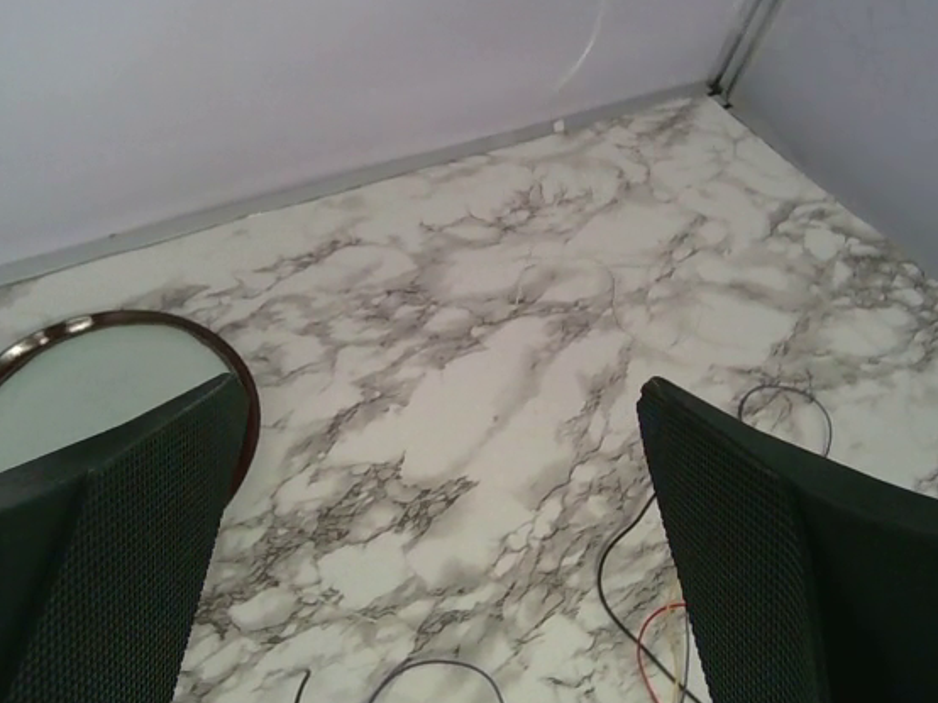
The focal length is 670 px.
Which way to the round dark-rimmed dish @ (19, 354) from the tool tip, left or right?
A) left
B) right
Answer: A)
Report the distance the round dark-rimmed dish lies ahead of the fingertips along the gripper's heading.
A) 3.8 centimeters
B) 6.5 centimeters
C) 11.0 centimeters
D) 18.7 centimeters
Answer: D)
